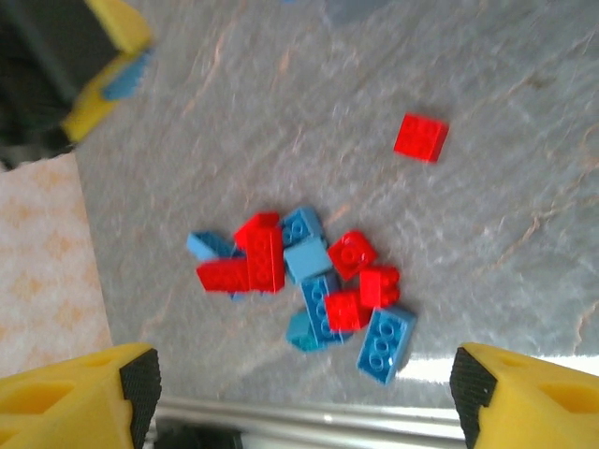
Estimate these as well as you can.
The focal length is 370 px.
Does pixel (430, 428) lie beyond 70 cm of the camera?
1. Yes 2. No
2.
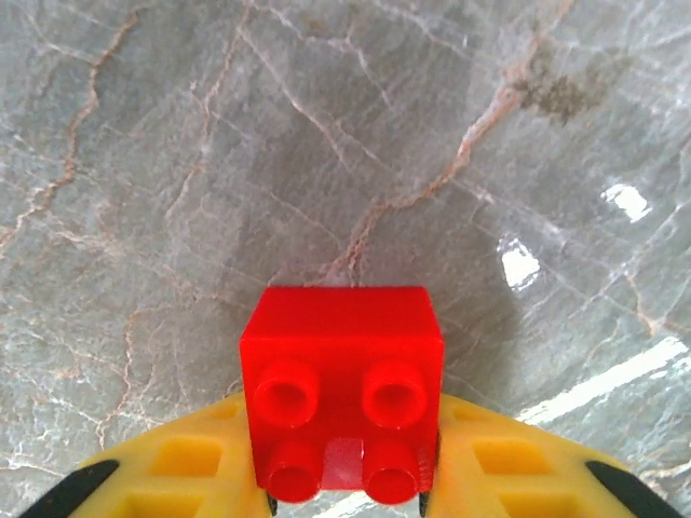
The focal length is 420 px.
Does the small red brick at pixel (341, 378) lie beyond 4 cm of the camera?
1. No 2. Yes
2.
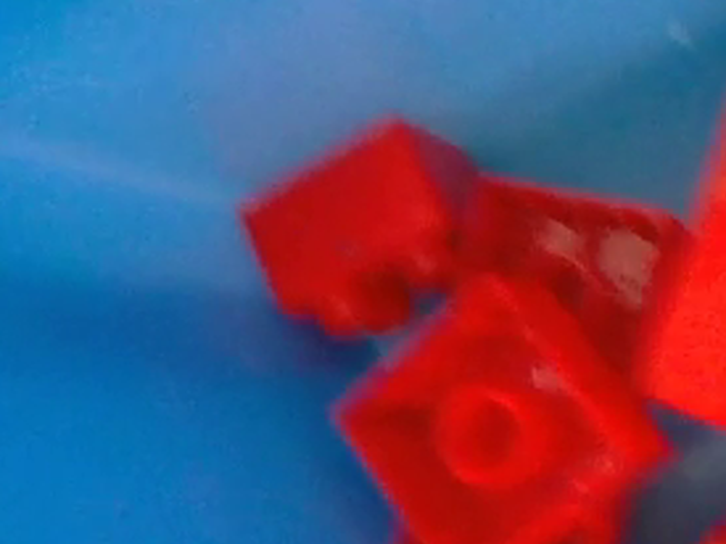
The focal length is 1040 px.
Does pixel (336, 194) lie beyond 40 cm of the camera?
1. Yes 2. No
2.
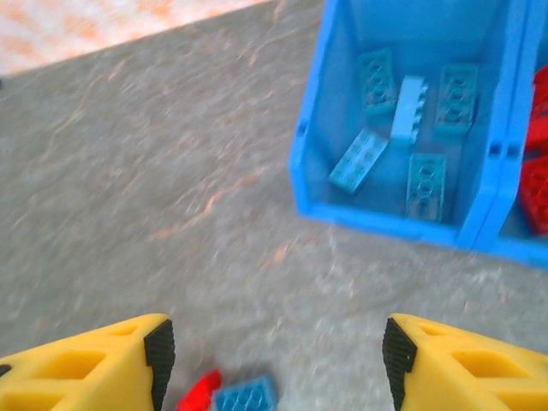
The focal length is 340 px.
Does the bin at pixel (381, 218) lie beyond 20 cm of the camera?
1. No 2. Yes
2.
